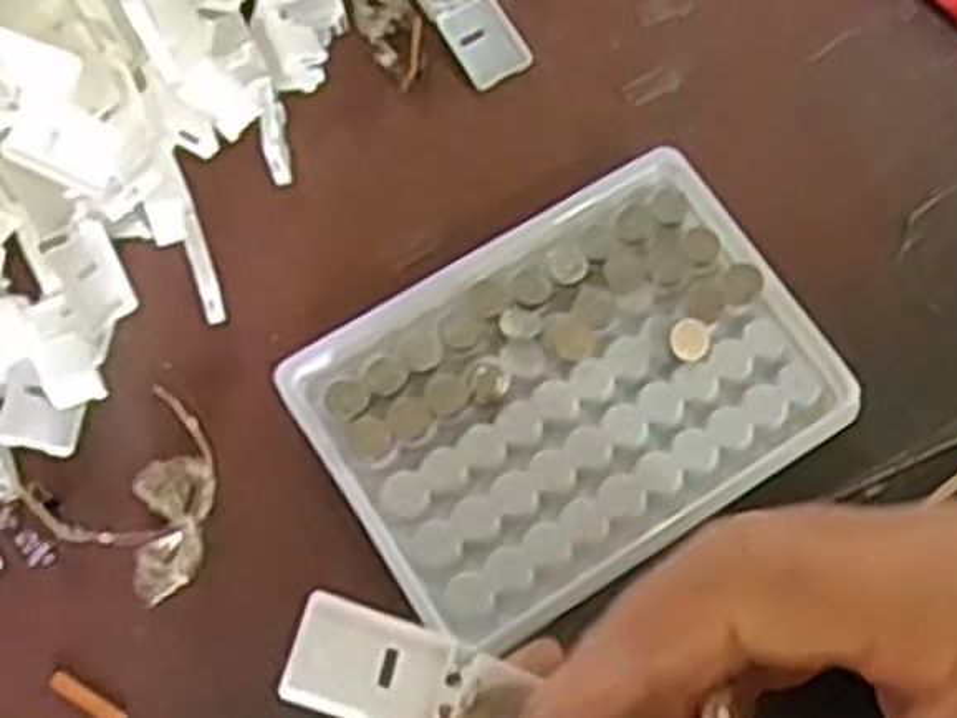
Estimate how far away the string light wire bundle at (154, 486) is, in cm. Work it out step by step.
Edge pixels: (53, 537), (202, 426)
True size ≈ 4.9 cm
Size in the image = √((202 − 53)² + (537 − 426)²) = 186 px
Focal length ≈ 1300 px
Depth = focal length × true size / size in the image = 1300 × 4.9 / 186 = 34.2 cm
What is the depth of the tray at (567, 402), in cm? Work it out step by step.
Edge pixels: (366, 532), (769, 264)
True size ≈ 13.3 cm
Size in the image = √((769 − 366)² + (532 − 264)²) = 484 px
Depth = focal length × true size / size in the image = 1300 × 13.3 / 484 = 35.7 cm
